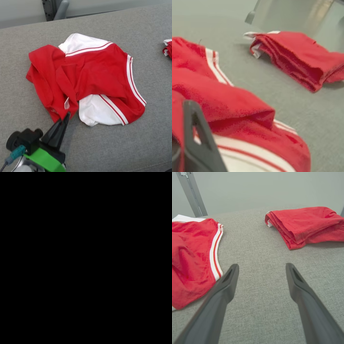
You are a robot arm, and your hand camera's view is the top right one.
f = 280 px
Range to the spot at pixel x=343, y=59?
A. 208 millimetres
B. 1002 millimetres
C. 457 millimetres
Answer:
C
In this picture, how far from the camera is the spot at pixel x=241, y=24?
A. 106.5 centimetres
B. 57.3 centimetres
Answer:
B
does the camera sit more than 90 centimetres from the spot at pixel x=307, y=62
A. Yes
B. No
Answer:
B
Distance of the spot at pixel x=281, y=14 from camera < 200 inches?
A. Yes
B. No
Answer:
A
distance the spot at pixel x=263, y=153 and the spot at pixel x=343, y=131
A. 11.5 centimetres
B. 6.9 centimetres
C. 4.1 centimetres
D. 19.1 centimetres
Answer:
D
